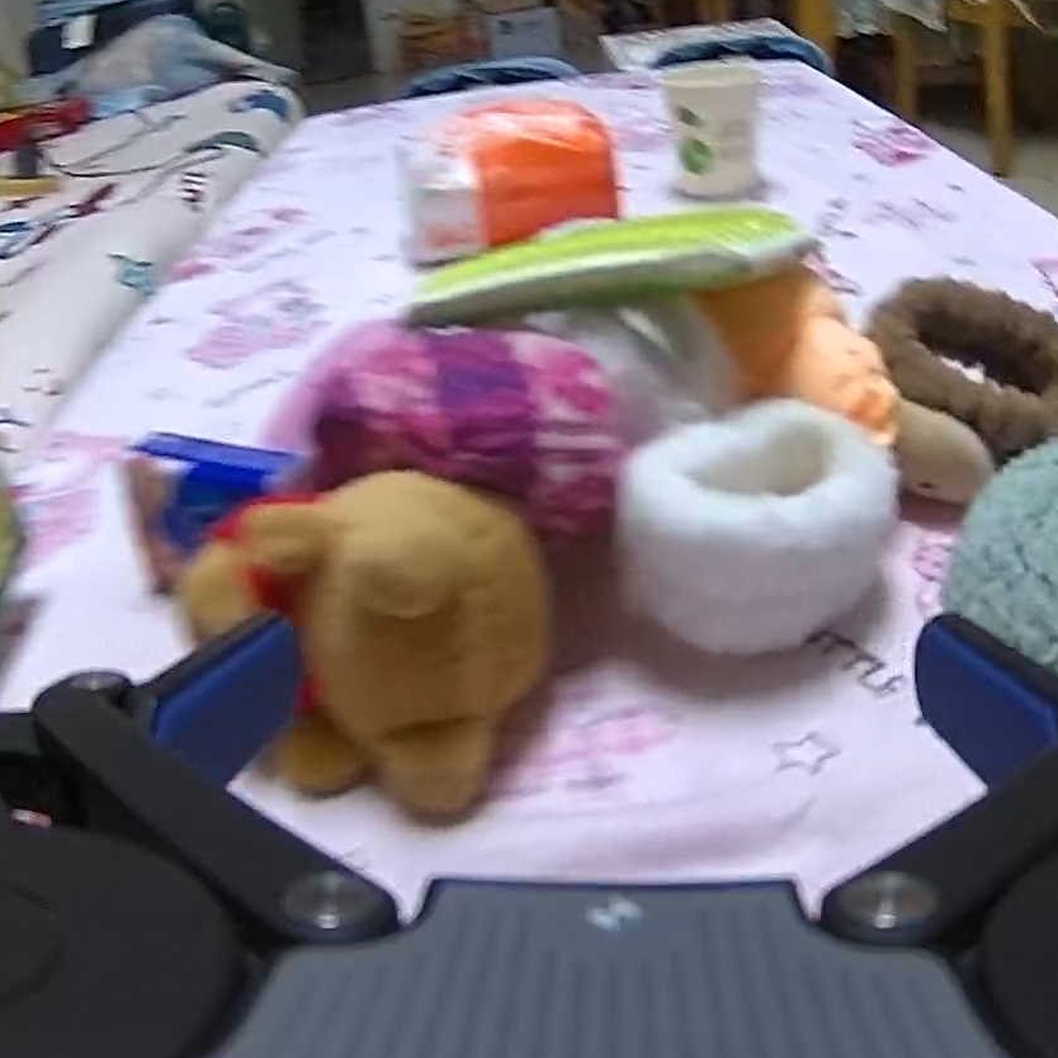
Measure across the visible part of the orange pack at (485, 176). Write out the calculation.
Actual size ≈ 11.6 cm
Edge pixels: (405, 198), (611, 144)
Size in pixels = sqrt((611 - 405)^2 + (198 - 144)^2) = 213 px
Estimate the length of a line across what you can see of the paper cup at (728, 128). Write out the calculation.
Actual size ≈ 5.0 cm
Edge pixels: (675, 131), (758, 127)
Size in pixels = sqrt((758 - 675)^2 + (131 - 127)^2) = 83 px
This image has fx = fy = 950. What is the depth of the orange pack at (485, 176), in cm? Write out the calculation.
Distance from the camera = focal length * actual size / size in pixels = 950 * 11.6 / 213 = 51.7 cm
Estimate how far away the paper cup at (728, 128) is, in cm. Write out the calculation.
Distance from the camera = focal length * actual size / size in pixels = 950 * 5.0 / 83 = 57.2 cm
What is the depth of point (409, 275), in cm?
51.4
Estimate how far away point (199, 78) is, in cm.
164.2
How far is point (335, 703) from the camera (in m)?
0.203
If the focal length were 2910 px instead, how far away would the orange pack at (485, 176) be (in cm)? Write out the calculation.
Distance from the camera = focal length * actual size / size in pixels = 2910 * 11.6 / 213 = 158.5 cm
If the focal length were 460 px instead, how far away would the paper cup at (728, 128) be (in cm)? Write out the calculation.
Distance from the camera = focal length * actual size / size in pixels = 460 * 5.0 / 83 = 27.7 cm
